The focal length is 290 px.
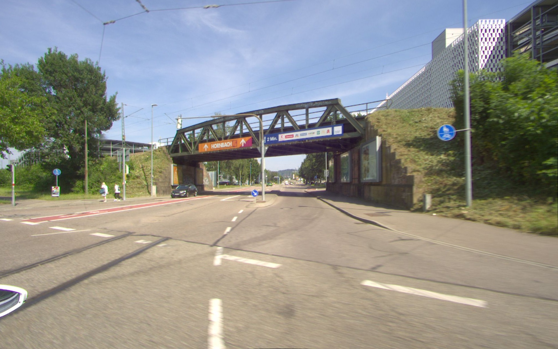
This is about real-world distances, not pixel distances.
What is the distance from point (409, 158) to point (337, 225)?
23.7 feet

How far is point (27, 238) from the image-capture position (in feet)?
26.3

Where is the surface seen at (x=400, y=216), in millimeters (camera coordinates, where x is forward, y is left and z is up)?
(11683, -4947, -1459)

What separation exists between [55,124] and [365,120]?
33388 millimetres

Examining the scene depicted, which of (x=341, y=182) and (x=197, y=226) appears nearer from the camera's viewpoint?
(x=197, y=226)

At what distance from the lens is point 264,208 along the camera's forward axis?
55.0ft

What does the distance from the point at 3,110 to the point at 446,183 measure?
34336mm

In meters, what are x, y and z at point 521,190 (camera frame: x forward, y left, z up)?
(10.86, -9.20, -0.38)

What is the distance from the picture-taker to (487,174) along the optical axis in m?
12.5

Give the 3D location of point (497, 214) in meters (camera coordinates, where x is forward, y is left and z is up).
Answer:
(9.43, -7.22, -1.10)

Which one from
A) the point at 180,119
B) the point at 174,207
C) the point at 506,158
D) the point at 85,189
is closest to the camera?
the point at 506,158

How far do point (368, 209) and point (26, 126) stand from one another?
30808mm

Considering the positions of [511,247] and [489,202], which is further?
[489,202]

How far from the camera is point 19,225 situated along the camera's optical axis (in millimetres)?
10707

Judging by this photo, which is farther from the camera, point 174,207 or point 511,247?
point 174,207

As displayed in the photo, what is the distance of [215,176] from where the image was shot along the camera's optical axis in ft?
218

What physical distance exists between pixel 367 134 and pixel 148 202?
18366 millimetres

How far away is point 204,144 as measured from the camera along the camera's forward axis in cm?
3554

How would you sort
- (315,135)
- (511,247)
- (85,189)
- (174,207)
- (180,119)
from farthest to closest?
(85,189), (315,135), (180,119), (174,207), (511,247)

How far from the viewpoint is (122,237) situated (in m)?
8.11

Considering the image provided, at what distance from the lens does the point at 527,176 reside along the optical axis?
11.0 meters

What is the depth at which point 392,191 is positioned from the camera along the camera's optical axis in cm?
1605

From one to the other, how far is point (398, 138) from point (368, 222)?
836cm
